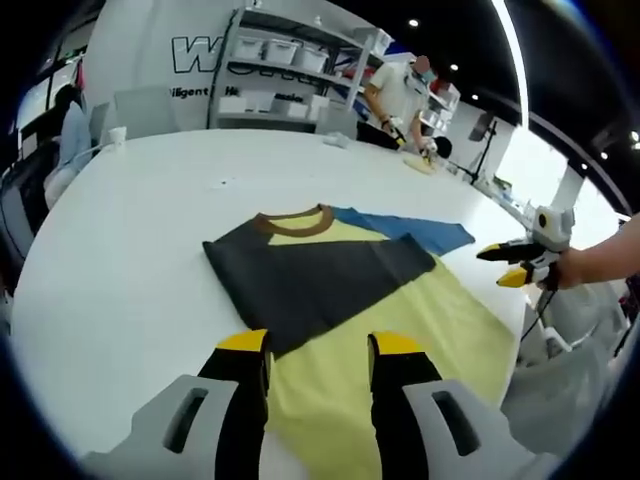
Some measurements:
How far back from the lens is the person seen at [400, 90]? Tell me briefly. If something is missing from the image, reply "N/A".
Measured from the camera, the person seen at [400, 90] is 113.4 cm away.

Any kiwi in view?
no

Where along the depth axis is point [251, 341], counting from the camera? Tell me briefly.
Point [251, 341] is at a depth of 9.3 cm.

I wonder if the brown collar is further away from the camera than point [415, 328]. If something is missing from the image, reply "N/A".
yes

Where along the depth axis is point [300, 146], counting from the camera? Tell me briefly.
The distance between the lens and point [300, 146] is 75.4 cm.

